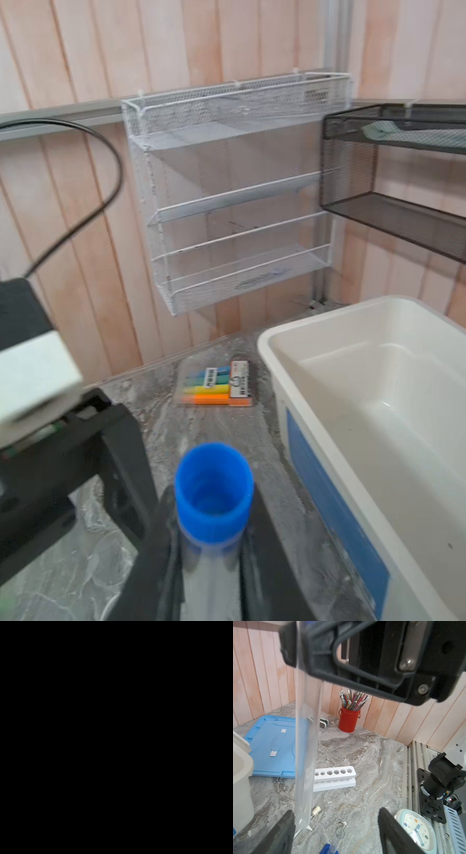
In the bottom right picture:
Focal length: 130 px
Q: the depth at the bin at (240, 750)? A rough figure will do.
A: roughly 25 cm
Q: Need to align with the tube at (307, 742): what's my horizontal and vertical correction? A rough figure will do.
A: 2 cm left, then 5 cm up
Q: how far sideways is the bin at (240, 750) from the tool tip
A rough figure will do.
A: 18 cm left
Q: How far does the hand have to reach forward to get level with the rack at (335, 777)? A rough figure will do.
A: roughly 25 cm
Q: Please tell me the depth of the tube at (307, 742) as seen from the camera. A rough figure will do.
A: roughly 8 cm
